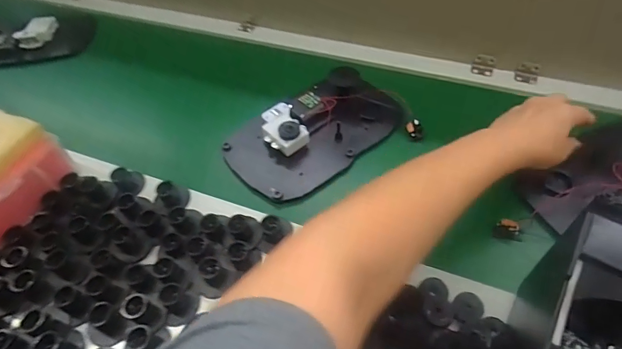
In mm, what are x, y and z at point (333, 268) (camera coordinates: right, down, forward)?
(13, 56, 242)

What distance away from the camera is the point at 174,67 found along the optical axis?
31.99 inches

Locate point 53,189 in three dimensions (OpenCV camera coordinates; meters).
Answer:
(-0.295, 0.018, 0.467)

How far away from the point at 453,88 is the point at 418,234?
330 mm

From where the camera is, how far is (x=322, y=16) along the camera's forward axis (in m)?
1.116

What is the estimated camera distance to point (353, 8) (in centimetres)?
106.7

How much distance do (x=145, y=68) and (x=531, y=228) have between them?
2.309ft

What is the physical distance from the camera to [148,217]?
429 mm

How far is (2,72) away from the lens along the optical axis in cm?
66.0

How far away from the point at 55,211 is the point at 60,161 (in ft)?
0.191

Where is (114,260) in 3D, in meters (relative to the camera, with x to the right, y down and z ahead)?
(-0.197, 0.087, 0.409)

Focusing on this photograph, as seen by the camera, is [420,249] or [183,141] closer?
[420,249]

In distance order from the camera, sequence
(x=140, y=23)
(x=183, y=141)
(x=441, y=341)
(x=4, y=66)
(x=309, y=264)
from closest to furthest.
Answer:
1. (x=309, y=264)
2. (x=441, y=341)
3. (x=4, y=66)
4. (x=140, y=23)
5. (x=183, y=141)

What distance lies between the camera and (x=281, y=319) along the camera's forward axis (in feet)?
0.680

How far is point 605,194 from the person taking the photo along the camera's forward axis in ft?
1.372

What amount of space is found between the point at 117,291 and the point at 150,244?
0.054 metres

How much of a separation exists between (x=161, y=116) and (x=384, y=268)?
0.701 metres

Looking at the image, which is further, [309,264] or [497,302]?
[497,302]

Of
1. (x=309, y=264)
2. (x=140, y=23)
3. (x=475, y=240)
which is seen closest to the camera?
(x=309, y=264)

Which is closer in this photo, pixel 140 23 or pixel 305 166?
pixel 305 166

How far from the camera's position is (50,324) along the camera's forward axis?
0.365m

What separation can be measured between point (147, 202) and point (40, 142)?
0.124 meters

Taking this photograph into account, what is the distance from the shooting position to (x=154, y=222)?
43.1 cm
